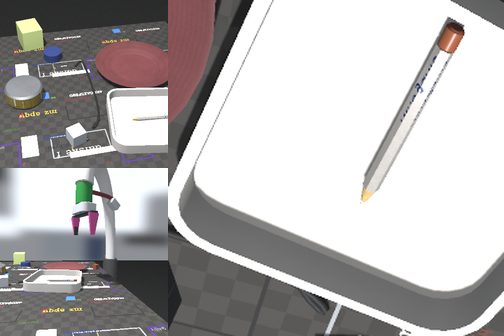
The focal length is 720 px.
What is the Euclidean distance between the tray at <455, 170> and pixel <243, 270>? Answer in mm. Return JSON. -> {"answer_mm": 133}
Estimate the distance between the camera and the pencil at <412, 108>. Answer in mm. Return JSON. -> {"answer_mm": 301}
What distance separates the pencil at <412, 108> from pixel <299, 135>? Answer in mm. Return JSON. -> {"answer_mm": 56}
